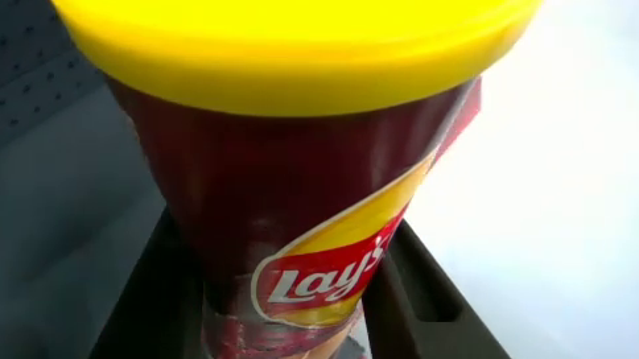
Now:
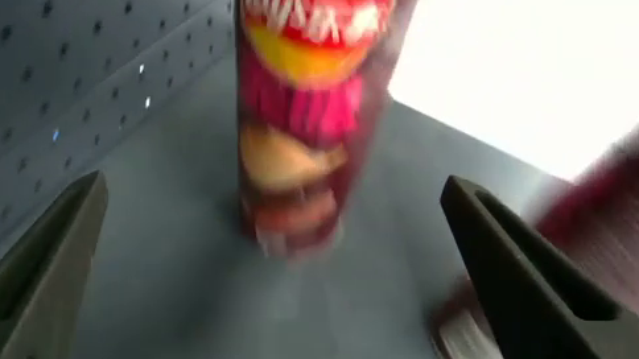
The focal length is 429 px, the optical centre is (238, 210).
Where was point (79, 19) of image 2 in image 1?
out of view
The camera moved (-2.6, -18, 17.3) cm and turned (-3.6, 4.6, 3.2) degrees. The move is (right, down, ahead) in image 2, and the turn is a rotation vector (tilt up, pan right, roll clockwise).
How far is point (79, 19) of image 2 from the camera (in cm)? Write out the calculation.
In image 1: out of view, so can't triangulate
Depth by eye ≈ 24.7 cm
